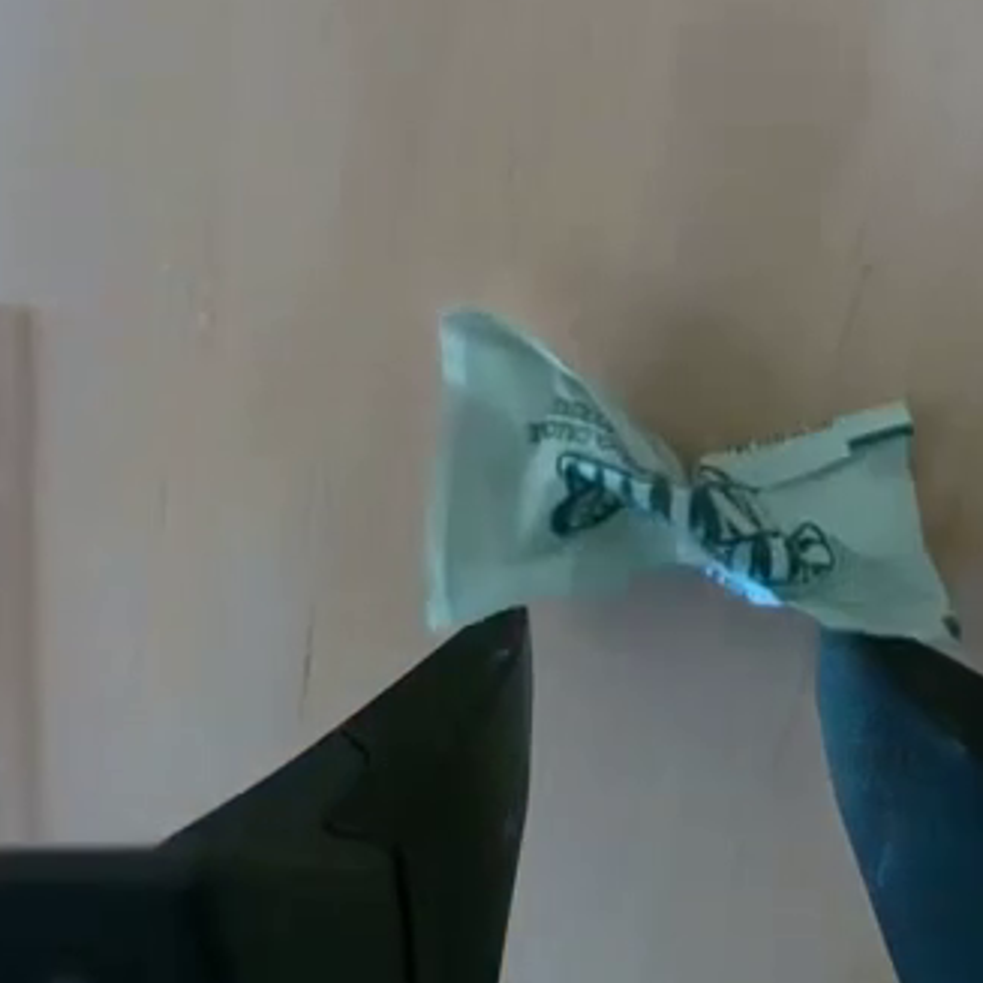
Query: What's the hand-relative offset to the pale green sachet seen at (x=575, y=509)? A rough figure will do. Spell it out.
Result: eleven millimetres left, seventeen millimetres up and two millimetres back
